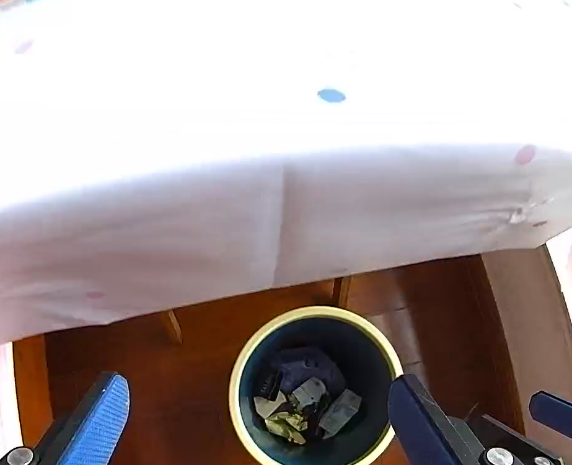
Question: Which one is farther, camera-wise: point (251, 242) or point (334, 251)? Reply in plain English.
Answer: Point (334, 251) is further away.

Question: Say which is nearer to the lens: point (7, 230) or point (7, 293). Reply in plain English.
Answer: Closer: point (7, 230)

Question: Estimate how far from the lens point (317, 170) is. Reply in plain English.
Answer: The camera is 5.5 inches from point (317, 170).

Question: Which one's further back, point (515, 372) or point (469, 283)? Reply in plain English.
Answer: Point (469, 283) is the farther one.

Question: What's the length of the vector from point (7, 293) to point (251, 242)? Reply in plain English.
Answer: Straight line: 5.5 inches.

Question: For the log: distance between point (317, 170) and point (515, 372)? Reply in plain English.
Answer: About 28.9 inches, straight-line.

